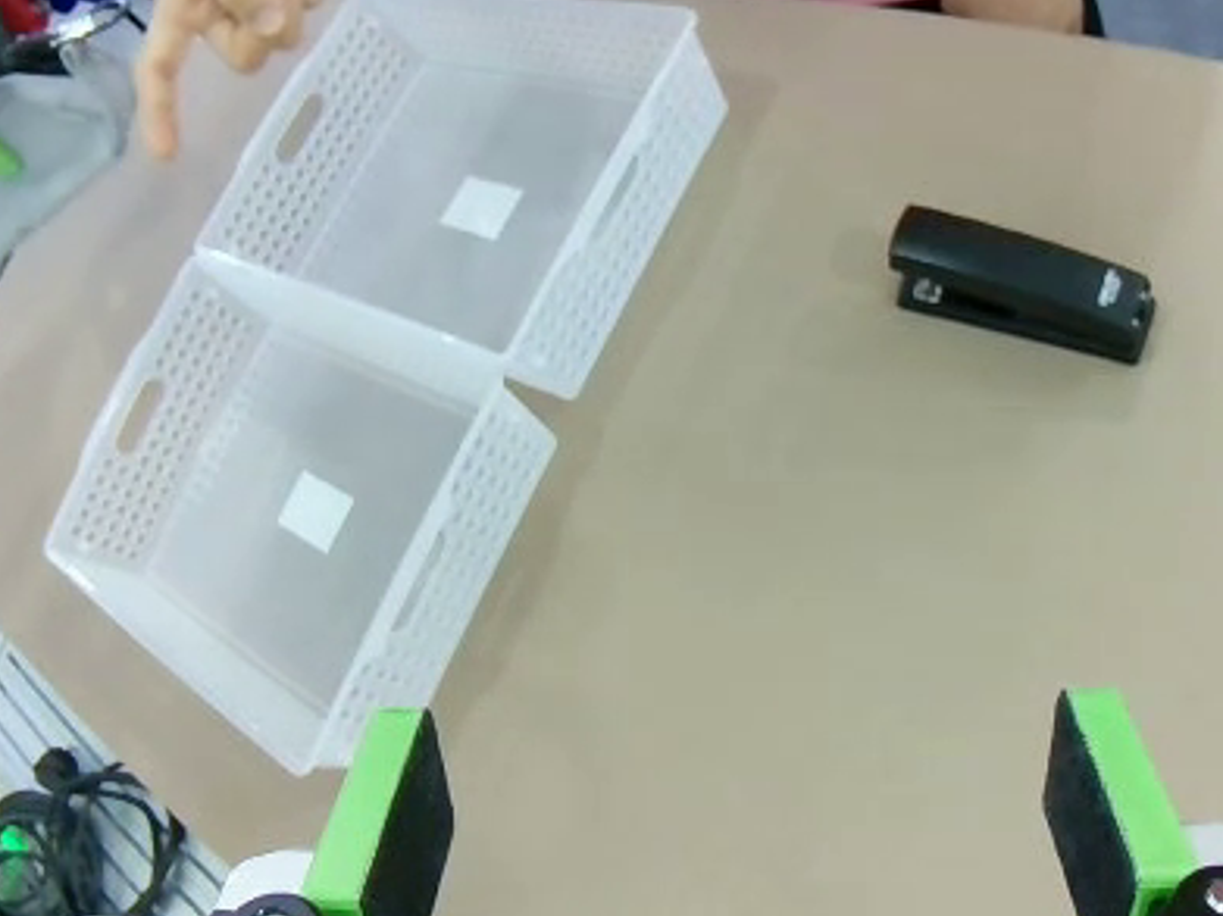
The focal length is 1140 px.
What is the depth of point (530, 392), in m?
0.605
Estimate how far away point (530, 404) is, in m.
0.602
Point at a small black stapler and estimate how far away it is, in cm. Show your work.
Pixel: (974, 273)
Edge pixels: (889, 251), (1153, 317)
Apparent span = √((1153 - 889)² + (317 - 251)²) = 272 px
Real span ≈ 11.8 cm
Depth = focal length × real span / apparent span = 1140 × 11.8 / 272 = 49.5 cm
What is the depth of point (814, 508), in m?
0.516
